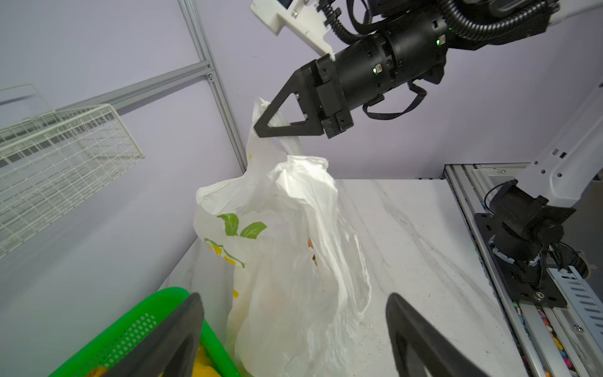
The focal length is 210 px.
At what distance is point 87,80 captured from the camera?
1.320ft

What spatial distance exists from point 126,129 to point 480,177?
33.00 inches

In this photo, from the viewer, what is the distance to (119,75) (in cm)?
45.5

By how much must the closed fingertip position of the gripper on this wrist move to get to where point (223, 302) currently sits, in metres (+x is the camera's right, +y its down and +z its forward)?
(-0.157, 0.188, 0.370)

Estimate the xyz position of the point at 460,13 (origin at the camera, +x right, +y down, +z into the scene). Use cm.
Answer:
(13.6, -13.3, 17.5)

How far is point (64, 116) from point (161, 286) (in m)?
0.392

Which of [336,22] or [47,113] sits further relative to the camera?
[47,113]

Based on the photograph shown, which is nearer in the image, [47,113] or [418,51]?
[418,51]

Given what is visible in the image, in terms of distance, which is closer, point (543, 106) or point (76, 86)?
point (76, 86)

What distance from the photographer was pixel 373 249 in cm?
49.4

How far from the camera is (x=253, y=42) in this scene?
625 mm

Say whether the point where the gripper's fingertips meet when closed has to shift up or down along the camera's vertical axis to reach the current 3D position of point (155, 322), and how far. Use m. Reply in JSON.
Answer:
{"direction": "down", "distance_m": 0.188}

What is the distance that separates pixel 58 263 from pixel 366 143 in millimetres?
780

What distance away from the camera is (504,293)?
0.378 metres

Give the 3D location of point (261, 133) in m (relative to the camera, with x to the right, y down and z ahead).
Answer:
(-0.040, -0.057, 0.247)

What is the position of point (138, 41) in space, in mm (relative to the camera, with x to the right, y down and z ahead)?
(-365, -312, 492)

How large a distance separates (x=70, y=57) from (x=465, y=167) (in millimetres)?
982

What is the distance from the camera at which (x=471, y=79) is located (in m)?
0.536

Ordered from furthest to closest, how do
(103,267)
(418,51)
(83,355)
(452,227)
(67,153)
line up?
(452,227), (103,267), (67,153), (83,355), (418,51)

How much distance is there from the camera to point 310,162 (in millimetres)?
187

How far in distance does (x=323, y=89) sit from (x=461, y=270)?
0.453m

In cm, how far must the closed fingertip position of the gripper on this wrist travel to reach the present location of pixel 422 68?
23.1

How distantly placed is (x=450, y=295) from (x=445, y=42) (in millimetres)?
399

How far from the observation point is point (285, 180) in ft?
0.555

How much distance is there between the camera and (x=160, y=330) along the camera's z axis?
0.072 metres

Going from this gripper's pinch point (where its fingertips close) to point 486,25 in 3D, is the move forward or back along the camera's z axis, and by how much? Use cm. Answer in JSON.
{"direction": "forward", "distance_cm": 7.6}

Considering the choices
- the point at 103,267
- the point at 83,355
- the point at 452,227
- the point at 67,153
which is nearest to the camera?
the point at 83,355
